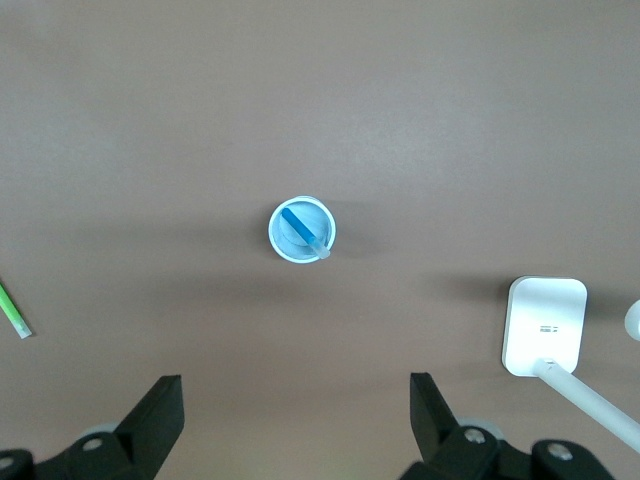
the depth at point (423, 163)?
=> 59.8 cm.
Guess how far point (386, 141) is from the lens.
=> 59.4 cm.
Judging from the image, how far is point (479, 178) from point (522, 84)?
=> 15.2 cm.
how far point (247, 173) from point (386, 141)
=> 22.1 cm.
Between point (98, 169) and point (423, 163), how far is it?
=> 50.9 cm.
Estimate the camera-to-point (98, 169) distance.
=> 60.5 cm.
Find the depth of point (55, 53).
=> 58.0 cm.
